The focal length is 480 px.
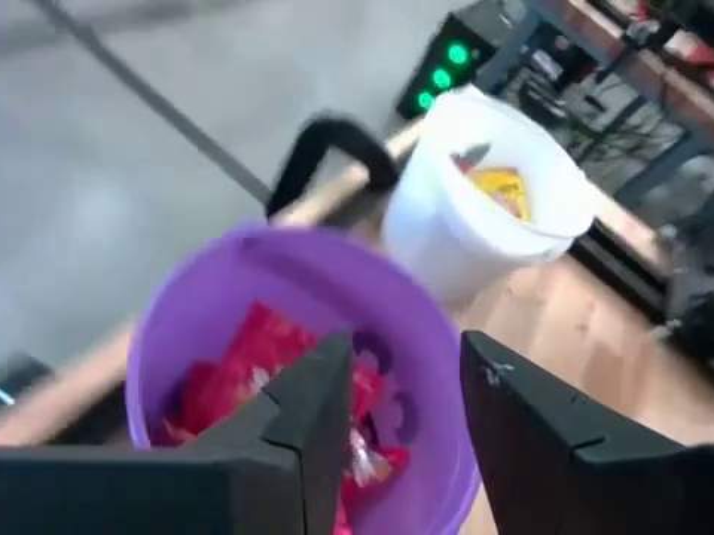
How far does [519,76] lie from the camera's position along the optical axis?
254.3cm

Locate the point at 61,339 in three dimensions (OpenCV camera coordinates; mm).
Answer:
(-658, 161, 1080)

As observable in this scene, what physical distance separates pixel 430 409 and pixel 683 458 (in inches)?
7.93

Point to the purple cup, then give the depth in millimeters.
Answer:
(225, 286), 222 millimeters

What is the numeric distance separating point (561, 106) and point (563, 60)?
509mm

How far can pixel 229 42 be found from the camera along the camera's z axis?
2.035m

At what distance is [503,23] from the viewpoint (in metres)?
1.883

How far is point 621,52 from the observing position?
1.270 m

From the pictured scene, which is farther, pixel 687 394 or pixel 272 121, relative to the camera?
pixel 272 121

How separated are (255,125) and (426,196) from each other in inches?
62.30

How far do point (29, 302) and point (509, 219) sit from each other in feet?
3.796

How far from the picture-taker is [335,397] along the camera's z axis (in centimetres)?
7.8

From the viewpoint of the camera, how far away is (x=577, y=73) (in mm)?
2738

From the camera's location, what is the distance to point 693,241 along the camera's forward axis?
0.171 meters

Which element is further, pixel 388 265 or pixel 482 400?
pixel 388 265

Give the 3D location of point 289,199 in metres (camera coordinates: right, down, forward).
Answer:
(-0.067, -0.067, 0.479)

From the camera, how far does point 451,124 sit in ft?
1.310

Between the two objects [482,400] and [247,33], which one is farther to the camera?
[247,33]
